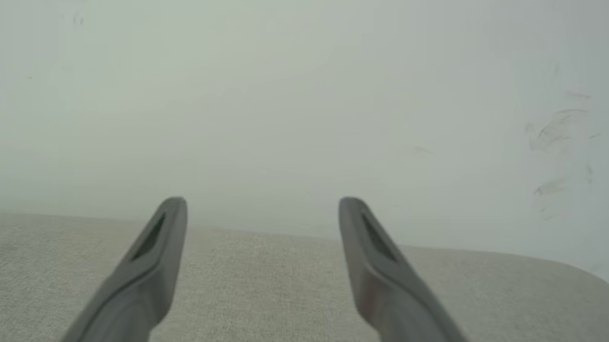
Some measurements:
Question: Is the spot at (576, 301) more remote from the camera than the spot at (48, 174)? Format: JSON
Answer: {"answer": false}

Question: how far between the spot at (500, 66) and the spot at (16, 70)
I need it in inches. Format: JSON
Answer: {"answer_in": 30.6}

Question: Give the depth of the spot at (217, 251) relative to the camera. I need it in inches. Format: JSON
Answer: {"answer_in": 16.9}

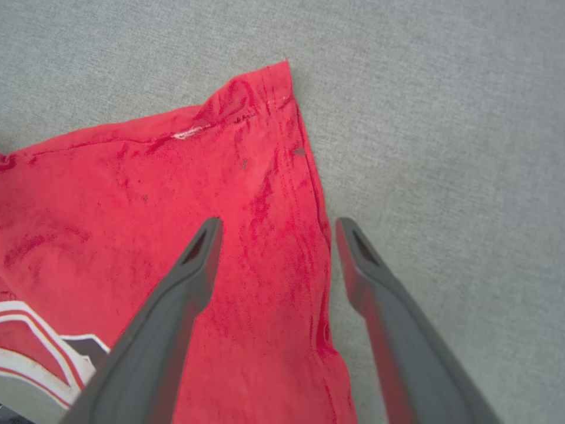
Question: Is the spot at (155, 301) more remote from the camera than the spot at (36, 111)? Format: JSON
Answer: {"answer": false}

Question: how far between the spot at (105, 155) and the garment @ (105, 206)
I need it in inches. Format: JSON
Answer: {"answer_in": 1.4}

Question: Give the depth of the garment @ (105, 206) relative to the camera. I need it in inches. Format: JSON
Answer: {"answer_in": 7.5}

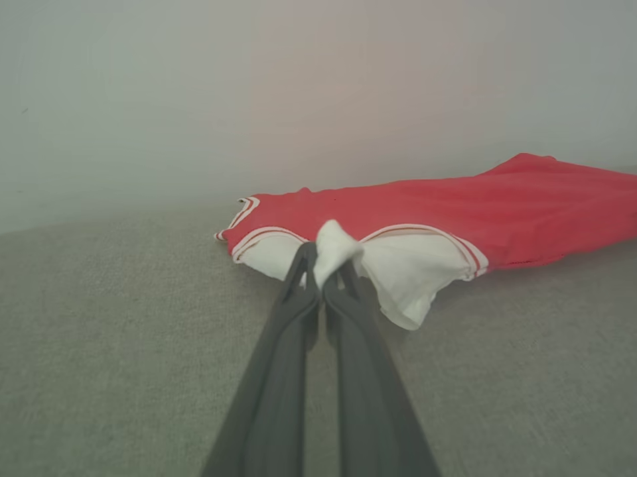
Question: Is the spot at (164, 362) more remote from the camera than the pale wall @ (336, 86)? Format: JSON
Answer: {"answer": false}

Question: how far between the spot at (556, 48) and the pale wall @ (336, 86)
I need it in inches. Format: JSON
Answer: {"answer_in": 13.5}

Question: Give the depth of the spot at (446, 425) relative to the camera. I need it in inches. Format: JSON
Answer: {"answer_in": 6.5}

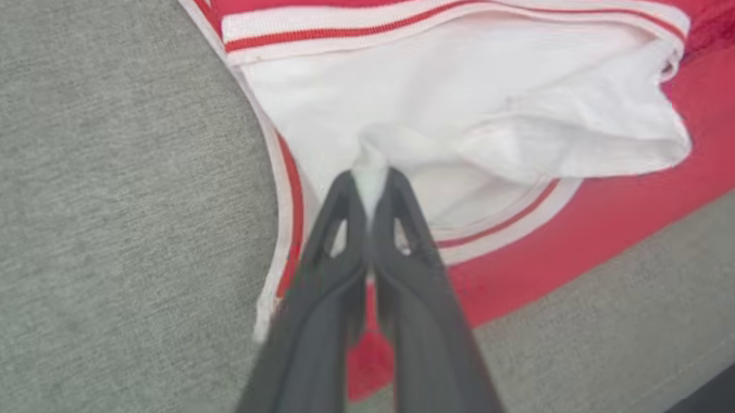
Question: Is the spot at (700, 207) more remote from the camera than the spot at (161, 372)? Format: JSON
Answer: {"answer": true}

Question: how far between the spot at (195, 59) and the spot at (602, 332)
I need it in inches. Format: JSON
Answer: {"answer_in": 7.5}

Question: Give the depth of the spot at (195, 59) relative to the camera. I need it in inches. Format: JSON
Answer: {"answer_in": 7.7}

